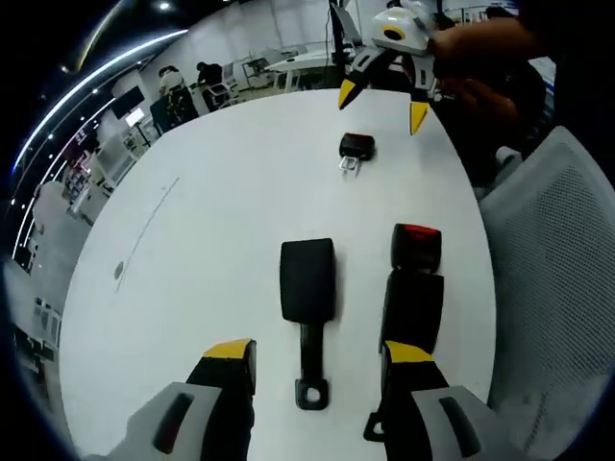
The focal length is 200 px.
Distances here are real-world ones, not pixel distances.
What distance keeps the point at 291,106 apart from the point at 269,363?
0.615m

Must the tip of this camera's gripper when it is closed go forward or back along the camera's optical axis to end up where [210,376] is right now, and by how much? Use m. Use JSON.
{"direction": "back", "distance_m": 0.049}

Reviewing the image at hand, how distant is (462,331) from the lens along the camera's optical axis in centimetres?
15.2

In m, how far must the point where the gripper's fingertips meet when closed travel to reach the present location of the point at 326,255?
0.087

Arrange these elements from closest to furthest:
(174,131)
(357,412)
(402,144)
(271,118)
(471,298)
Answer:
(357,412) < (471,298) < (402,144) < (271,118) < (174,131)

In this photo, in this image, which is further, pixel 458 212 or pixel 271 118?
pixel 271 118

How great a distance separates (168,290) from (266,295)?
163mm

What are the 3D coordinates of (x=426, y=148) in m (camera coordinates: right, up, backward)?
(0.200, 0.174, -0.302)

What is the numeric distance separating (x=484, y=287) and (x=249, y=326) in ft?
0.871

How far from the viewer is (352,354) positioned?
166 millimetres

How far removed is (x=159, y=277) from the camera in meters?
0.250

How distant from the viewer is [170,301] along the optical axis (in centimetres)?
22.5

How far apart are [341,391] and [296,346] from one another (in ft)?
0.205

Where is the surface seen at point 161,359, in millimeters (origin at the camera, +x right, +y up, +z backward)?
(-206, -154, -180)

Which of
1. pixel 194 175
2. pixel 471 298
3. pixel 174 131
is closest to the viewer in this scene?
pixel 471 298

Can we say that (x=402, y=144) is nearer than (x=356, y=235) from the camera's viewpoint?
No

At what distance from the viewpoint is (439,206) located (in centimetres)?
23.4

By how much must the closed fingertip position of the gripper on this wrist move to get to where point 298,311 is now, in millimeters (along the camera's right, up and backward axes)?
(-19, -1, -56)

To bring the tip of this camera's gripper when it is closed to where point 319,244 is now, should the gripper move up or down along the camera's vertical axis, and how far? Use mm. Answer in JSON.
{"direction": "up", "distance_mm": 58}

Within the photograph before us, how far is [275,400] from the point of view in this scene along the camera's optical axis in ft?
0.494

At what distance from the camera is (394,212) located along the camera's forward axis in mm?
239

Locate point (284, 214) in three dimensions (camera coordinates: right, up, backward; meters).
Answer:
(-0.041, 0.039, -0.266)

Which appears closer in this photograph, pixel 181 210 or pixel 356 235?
pixel 356 235

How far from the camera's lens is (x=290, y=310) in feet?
0.570

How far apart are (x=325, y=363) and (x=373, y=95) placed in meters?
0.657

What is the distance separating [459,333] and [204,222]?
37.3 centimetres

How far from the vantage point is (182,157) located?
0.466 m
